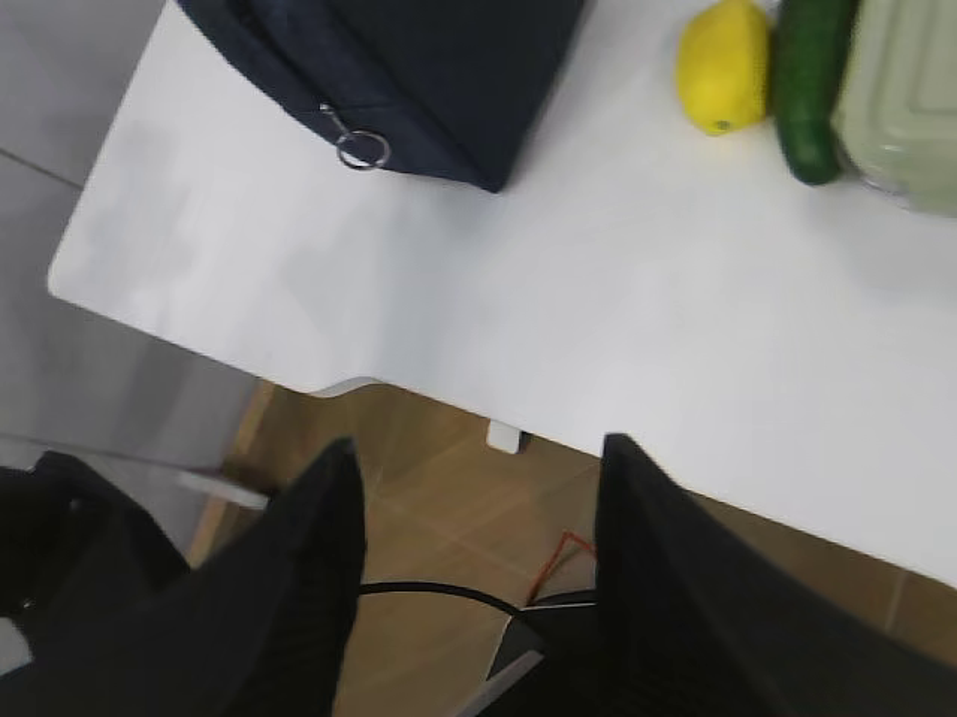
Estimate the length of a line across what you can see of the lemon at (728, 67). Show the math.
Physical size ≈ 4.1 cm
Endpoints: (678, 65), (767, 69)
Size in the image = √((767 - 678)² + (69 - 65)²) = 89 px
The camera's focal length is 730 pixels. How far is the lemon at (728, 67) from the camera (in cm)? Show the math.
Depth = focal length · physical size / size in the image = 730 · 4.1 / 89 = 33.6 cm
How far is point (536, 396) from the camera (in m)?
0.39
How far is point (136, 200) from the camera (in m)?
0.69
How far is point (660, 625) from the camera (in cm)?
8.7
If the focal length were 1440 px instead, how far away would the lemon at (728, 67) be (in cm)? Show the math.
Depth = focal length · physical size / size in the image = 1440 · 4.1 / 89 = 66.3 cm
